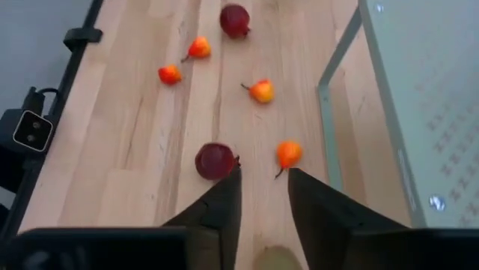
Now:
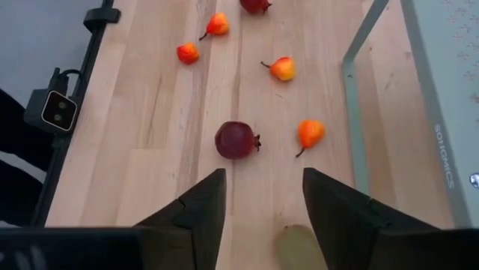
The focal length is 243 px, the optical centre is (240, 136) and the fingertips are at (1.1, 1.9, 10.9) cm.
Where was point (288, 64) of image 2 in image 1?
[267, 87]
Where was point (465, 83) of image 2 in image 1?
[423, 112]
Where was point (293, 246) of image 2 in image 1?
[273, 267]
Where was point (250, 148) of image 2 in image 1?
[230, 169]
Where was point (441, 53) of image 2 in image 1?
[402, 85]
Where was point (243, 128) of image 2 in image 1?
[223, 150]
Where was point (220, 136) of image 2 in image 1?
[200, 157]
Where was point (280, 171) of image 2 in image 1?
[259, 191]
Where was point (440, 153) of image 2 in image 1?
[403, 176]
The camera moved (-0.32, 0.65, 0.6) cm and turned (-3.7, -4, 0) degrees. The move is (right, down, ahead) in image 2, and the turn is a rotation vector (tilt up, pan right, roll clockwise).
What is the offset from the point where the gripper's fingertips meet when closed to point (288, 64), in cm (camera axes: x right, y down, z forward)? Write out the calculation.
Same point in image 1: (267, 87)
Lens distortion: small
Corrected for the turn = (267, 87) rotated by (3.7, 4, 0) degrees = (285, 70)
Shift in y = 70 − 64 = 6 px, too small to triangulate
Depth ≈ 32.0 cm
Right of the camera = (x − centre x) × depth ÷ focal length = (288 − 240) × 32.0 ÷ 243 = 6.3 cm
Down from the camera = (y − centre y) × depth ÷ focal length = (64 − 136) × 32.0 ÷ 243 = -9.5 cm
From the fingertips = (right, down, depth) − fingertips = (6.3, -9.5, 32.0) − (1.1, 1.9, 10.9) = (5.2, -11.4, 21.1) cm
Between the fingers? no
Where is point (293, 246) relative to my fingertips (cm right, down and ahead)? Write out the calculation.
Same point in image 1: (273, 267)
Lens distortion: small
Corrected for the turn = (273, 267) rotated by (3.7, 4, 0) degrees = (289, 249)
Shift in x = 289 − 293 = -4 px, too small to triangulate
Depth ≈ 22.9 cm
Right of the camera ≈ 5.1 cm
Down from the camera ≈ 10.5 cm
From the fingertips = (right, down, depth) − fingertips = (5.1, 10.5, 22.9) − (1.1, 1.9, 10.9) = (4.0, 8.6, 12.0) cm
Between the fingers? no
